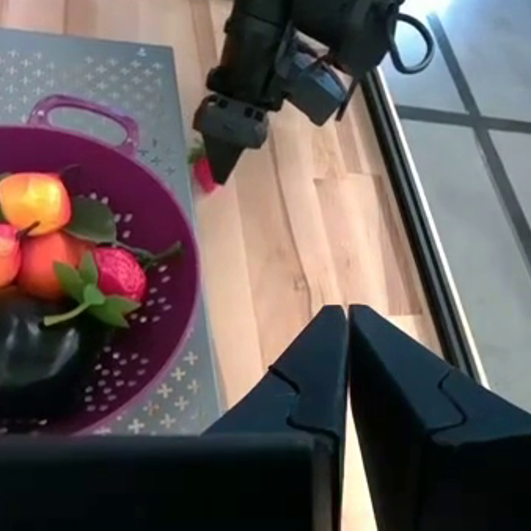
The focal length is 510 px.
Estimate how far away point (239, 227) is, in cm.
49.6
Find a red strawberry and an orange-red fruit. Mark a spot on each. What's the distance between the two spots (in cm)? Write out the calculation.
Red strawberry: at (120, 272), depth ≈ 21.6 cm
Orange-red fruit: at (33, 195), depth ≈ 22.0 cm
Offset across the image ≈ 5.1 cm
Depth offset = 22.0 - 21.6 = 0.4 cm
Total distance = sqrt(offset across the image^2 + depth offset^2) = sqrt(5.1^2 + 0.4^2) = 5.1 cm
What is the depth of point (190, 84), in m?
0.566
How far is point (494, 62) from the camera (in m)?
2.509
